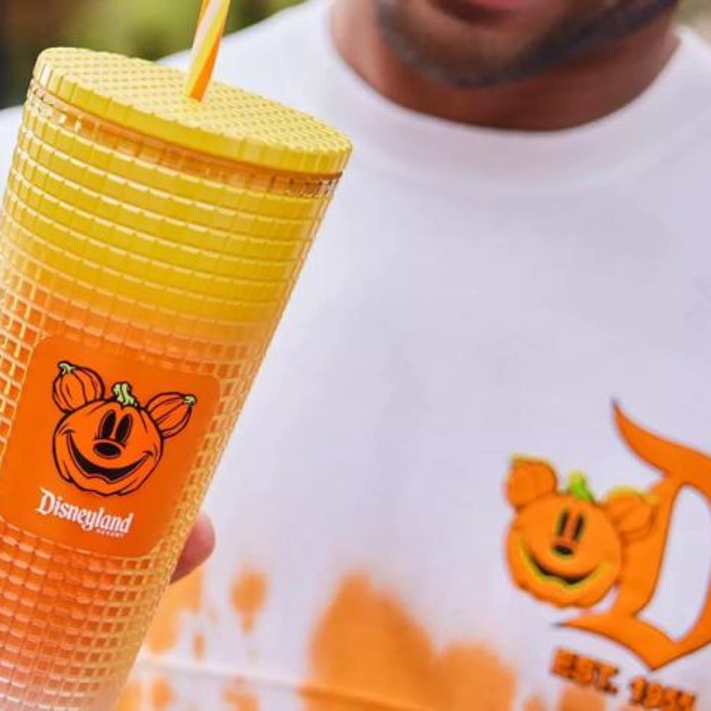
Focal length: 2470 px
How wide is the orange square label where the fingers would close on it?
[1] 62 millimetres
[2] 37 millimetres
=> [1] 62 millimetres
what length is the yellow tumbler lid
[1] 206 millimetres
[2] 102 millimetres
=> [2] 102 millimetres
